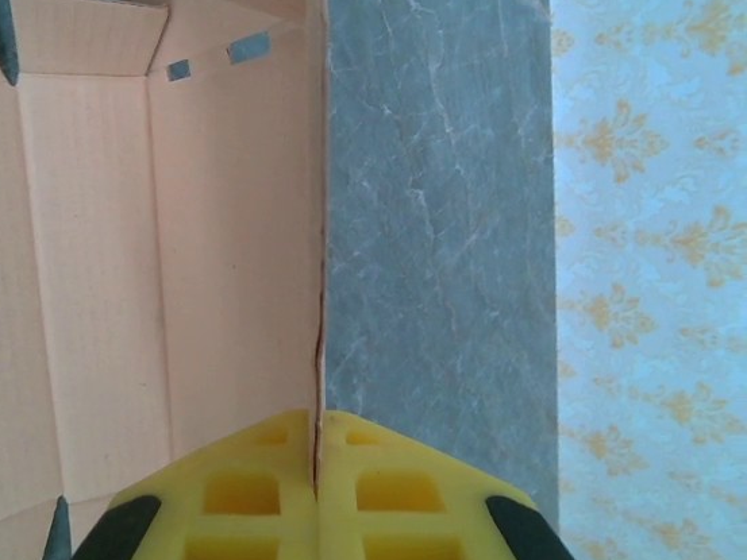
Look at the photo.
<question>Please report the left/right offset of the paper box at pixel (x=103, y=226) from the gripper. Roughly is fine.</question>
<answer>Left by 7 cm</answer>
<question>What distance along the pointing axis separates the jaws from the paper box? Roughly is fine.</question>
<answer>9 cm</answer>
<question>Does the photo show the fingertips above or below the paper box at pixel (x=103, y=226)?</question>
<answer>Below</answer>
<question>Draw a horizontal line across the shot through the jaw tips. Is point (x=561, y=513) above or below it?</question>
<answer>Below</answer>
